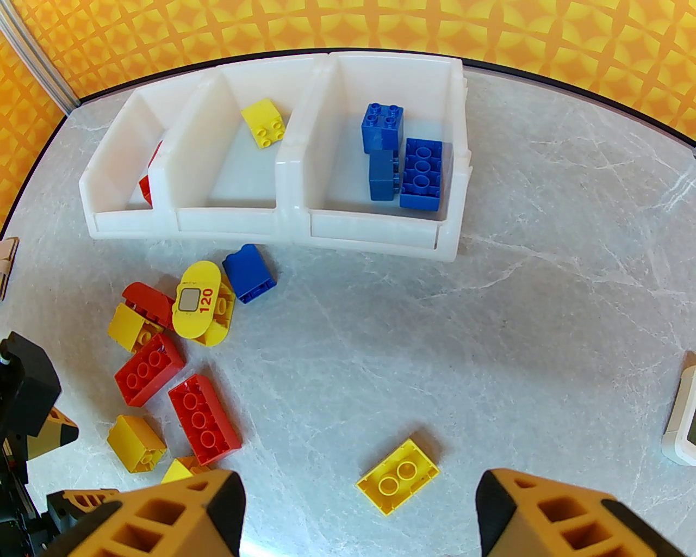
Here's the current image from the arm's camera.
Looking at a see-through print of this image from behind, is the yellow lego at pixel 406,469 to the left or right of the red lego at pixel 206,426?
left

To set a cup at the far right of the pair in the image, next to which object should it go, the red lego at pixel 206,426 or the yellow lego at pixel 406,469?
the yellow lego

